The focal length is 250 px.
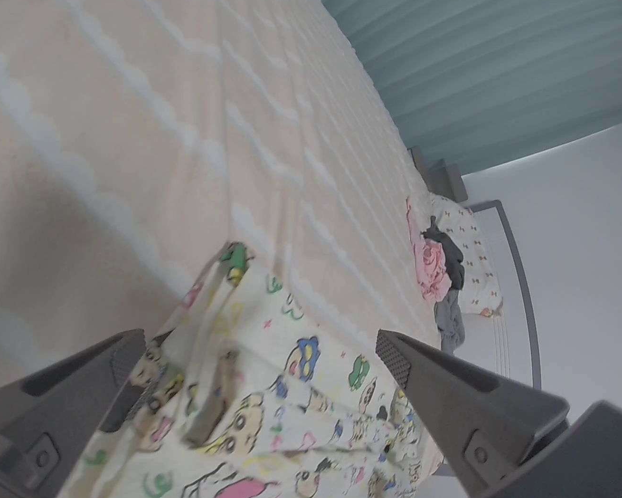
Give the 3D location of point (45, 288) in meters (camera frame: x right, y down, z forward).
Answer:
(-0.115, 0.023, 0.070)

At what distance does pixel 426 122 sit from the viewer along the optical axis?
4.554ft

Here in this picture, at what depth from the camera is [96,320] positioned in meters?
0.089

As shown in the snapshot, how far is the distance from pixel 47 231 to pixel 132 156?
0.065 metres

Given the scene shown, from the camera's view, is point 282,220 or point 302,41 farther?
point 302,41

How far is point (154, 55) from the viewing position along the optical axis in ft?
0.408

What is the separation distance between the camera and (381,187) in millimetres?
570

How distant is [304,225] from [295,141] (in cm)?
9.9

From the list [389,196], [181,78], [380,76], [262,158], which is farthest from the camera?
[380,76]

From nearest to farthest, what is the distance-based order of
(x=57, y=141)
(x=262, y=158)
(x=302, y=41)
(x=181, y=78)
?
1. (x=57, y=141)
2. (x=181, y=78)
3. (x=262, y=158)
4. (x=302, y=41)

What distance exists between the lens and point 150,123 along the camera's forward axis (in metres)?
0.123

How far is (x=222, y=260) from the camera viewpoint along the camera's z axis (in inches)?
5.65

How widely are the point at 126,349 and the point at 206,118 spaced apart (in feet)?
0.534

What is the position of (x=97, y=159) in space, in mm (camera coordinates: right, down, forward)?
(-113, -46, 94)

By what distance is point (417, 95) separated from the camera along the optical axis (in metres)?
1.241

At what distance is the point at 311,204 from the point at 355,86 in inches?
23.48

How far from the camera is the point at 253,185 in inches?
7.80

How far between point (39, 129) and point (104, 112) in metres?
0.040

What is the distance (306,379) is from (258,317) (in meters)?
0.092

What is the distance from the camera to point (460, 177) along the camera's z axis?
1678 mm

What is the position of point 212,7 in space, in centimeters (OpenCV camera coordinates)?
(-9.5, -26.1, 17.5)

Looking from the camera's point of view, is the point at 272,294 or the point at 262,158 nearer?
the point at 272,294

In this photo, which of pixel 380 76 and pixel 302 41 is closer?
pixel 302 41
